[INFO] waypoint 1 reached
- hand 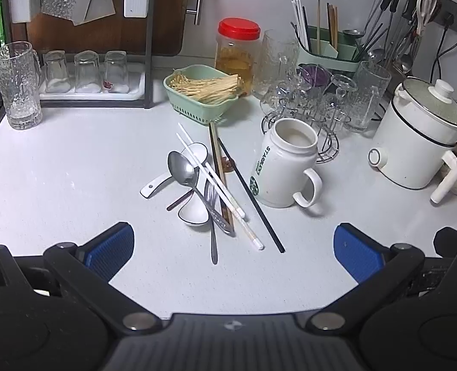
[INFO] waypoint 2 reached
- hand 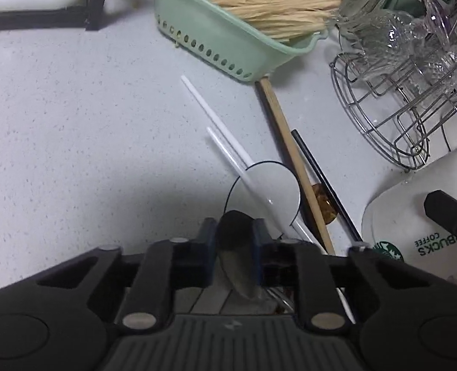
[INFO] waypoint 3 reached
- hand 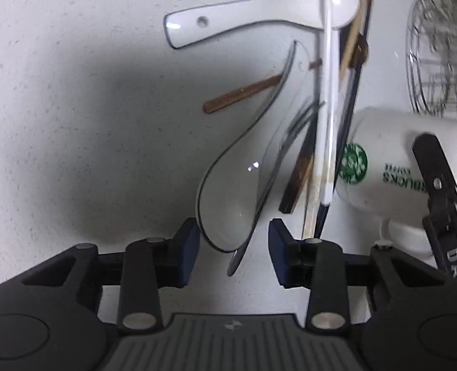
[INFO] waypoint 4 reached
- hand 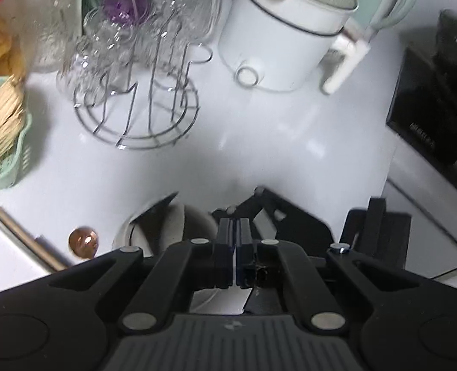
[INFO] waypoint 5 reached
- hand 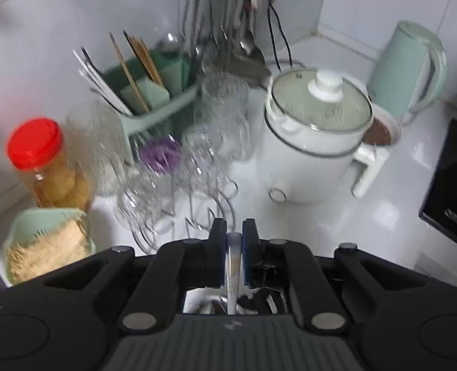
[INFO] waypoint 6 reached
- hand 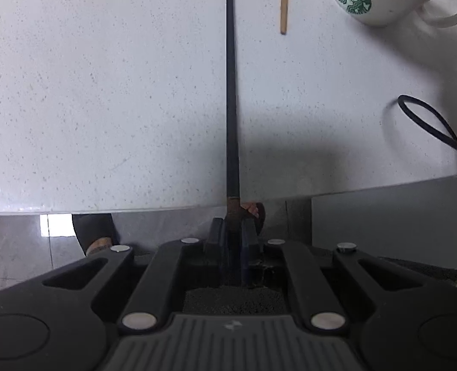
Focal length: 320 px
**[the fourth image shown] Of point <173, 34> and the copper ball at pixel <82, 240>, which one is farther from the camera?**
point <173, 34>

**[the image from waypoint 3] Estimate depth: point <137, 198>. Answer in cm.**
16cm

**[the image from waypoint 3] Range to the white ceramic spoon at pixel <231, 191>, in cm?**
19cm

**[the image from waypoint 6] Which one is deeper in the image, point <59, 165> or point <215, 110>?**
point <215, 110>

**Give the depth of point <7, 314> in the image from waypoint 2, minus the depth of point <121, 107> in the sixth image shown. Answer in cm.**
-12cm

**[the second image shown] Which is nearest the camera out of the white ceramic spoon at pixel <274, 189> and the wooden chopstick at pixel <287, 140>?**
the white ceramic spoon

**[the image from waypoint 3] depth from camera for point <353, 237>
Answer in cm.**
29cm

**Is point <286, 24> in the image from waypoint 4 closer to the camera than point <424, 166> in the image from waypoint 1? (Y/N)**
Y

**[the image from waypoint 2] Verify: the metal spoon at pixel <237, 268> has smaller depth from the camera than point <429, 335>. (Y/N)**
N

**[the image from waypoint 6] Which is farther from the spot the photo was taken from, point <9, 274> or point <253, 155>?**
point <9, 274>

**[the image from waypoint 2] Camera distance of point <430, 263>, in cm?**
19cm

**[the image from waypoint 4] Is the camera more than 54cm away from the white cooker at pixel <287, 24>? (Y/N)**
N

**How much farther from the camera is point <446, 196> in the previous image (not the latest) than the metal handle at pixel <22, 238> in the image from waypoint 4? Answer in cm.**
30cm

